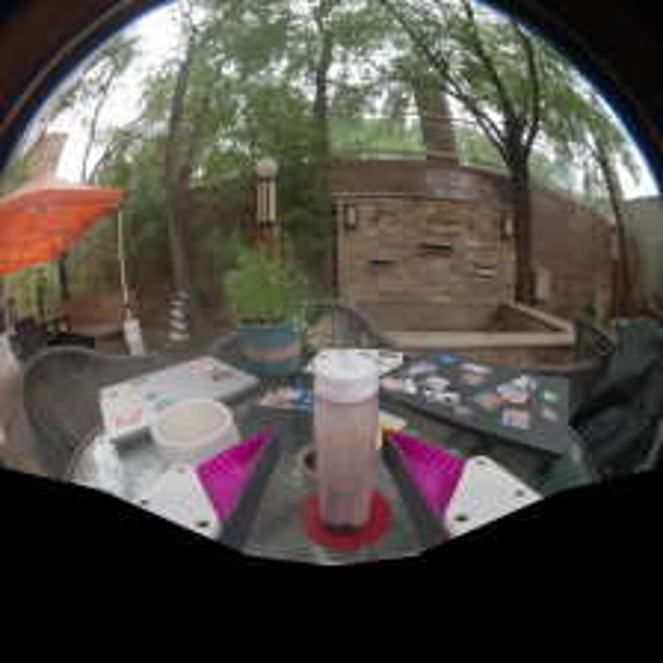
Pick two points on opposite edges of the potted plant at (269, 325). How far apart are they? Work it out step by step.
Physical size ~ 23.6 cm
Edges: (269, 258), (269, 371)
Size in the image = 371 - 258 = 113 px
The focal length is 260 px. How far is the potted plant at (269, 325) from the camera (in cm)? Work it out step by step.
Distance from the camera = focal length * physical size / size in the image = 260 * 23.6 / 113 = 54.3 cm
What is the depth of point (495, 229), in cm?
285.1
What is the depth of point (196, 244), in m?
2.85
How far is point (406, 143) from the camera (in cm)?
262.9
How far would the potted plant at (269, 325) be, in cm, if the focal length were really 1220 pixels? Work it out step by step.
Distance from the camera = focal length * physical size / size in the image = 1220 * 23.6 / 113 = 254.8 cm
